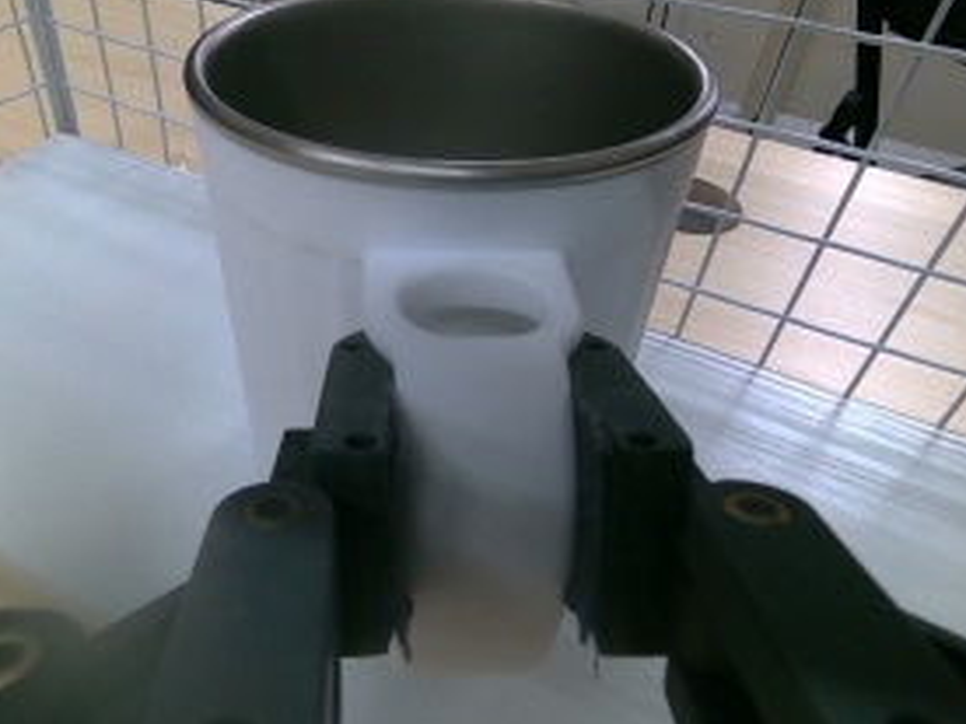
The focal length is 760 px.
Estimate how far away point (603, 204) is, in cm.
9.2
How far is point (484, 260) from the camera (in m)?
0.09
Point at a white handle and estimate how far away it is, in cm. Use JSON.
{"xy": [470, 365], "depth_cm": 7.9}
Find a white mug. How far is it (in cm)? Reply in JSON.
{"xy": [523, 204], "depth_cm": 8.8}
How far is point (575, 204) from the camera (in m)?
0.09
